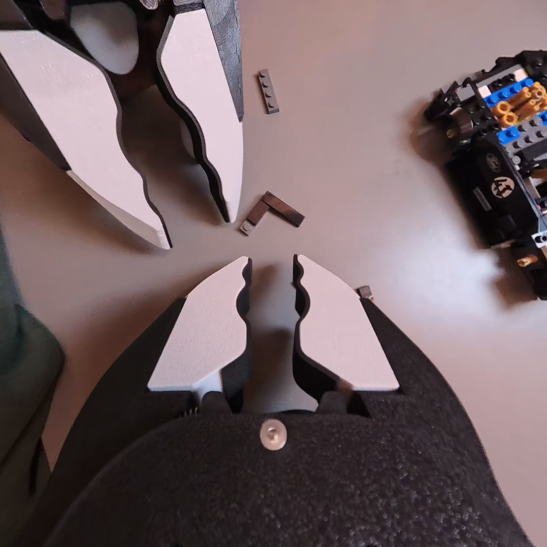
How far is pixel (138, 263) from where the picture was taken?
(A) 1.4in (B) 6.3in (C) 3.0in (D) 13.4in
B
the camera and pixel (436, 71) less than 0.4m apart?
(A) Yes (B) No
A
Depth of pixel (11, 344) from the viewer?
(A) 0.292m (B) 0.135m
B
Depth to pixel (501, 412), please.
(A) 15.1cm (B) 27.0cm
A
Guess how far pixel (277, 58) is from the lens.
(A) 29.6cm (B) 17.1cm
B
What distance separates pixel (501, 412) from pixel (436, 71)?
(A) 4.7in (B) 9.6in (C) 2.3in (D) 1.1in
B
